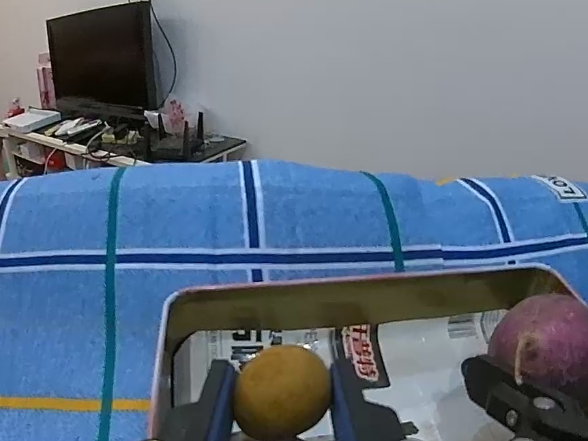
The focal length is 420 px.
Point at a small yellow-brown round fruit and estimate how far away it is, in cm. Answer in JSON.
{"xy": [282, 392], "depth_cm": 10.4}
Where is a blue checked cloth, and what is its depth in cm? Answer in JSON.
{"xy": [21, 293], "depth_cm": 19.9}
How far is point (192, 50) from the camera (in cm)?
141.9
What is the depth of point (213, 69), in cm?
141.5
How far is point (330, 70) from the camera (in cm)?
119.2
